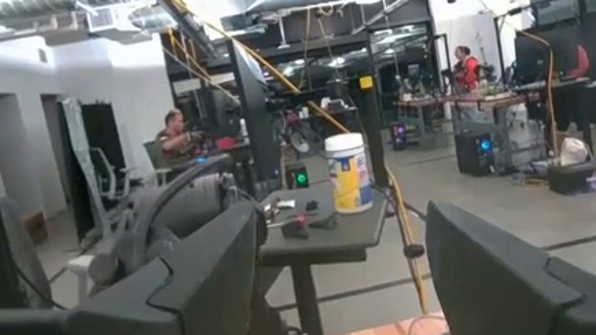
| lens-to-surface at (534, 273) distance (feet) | 0.2 |
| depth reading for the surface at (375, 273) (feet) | 10.4 |
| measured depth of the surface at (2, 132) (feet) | 17.7 |
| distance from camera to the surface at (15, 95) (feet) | 17.9 |
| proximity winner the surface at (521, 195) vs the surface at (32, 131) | surface at (521, 195) |
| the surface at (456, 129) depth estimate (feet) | 17.5 |
